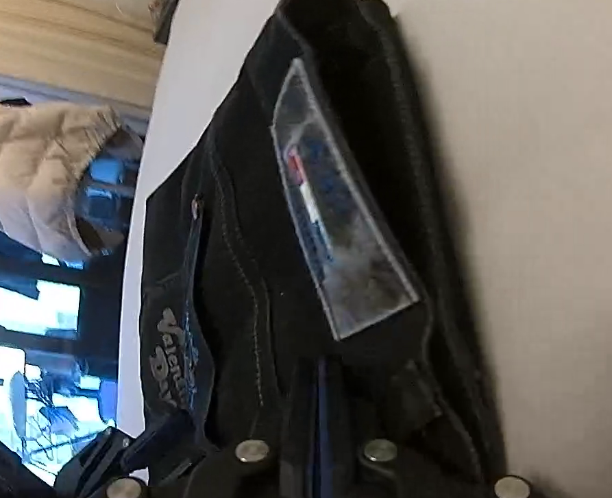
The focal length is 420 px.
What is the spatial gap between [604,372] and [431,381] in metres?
0.045

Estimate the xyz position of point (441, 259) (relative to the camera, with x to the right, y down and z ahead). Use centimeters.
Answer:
(3.6, 0.3, 10.8)

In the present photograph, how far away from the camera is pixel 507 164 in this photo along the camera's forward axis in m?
0.107

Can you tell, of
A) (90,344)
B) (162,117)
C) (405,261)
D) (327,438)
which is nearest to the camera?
(327,438)

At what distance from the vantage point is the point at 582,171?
0.087 metres

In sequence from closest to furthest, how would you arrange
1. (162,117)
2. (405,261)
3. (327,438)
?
(327,438) < (405,261) < (162,117)

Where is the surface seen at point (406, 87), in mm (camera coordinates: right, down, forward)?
(32, -53, 127)

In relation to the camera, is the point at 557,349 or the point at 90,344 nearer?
the point at 557,349

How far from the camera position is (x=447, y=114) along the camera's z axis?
12.9cm

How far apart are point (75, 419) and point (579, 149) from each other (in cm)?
291.9

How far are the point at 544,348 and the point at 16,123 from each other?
1.415 m

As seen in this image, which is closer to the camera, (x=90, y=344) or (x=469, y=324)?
(x=469, y=324)

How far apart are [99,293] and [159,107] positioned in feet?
3.330

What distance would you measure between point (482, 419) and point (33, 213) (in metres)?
1.313

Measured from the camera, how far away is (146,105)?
1.589 meters

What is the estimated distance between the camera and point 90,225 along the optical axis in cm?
130.9

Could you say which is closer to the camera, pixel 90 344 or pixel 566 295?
pixel 566 295

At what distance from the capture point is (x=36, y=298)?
2.115 m

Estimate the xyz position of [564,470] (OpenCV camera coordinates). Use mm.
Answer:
(62, 53, 76)

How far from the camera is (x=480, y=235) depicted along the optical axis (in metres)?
0.112

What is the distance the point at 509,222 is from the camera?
0.344 ft

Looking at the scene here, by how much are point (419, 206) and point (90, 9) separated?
7.011ft

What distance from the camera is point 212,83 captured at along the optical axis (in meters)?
0.386
